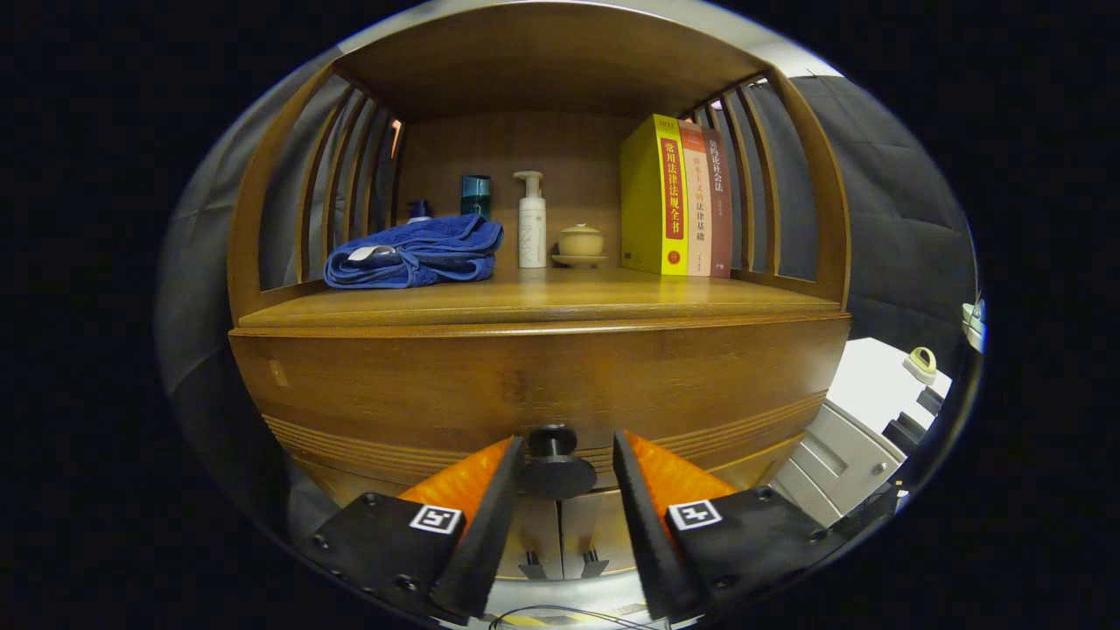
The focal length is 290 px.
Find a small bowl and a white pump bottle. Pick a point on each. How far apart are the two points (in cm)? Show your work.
Small bowl: pixel (581, 239), depth ≈ 40.7 cm
White pump bottle: pixel (530, 206), depth ≈ 41.8 cm
Difference in the image plane ≈ 10.6 cm
Depth difference = 41.8 − 40.7 = 1.1 cm
Distance = √(difference in the image plane² + depth difference²) = √(10.6² + 1.1²) = 10.7 cm
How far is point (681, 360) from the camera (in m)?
0.156
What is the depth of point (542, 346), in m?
0.140
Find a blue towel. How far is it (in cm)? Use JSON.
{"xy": [437, 250], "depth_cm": 23.6}
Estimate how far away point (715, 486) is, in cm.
7.7
